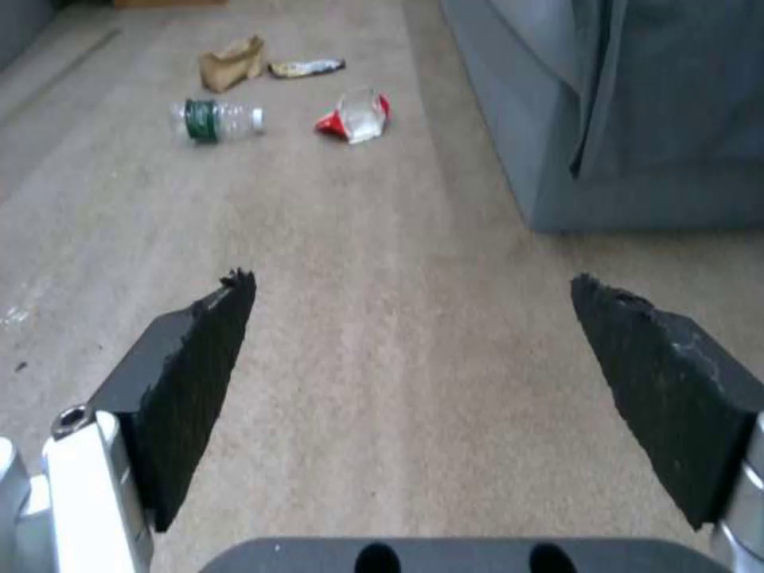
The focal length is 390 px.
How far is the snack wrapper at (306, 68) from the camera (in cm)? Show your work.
True size ~ 20.1 cm
Endpoints: (268, 71), (345, 66)
Size in the image = sqrt((345 - 268)**2 + (71 - 66)**2) = 77 px
Depth = focal length * true size / size in the image = 390 * 20.1 / 77 = 101.8 cm
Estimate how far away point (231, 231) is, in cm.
61.9
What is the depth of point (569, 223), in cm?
57.9
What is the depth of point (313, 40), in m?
1.171
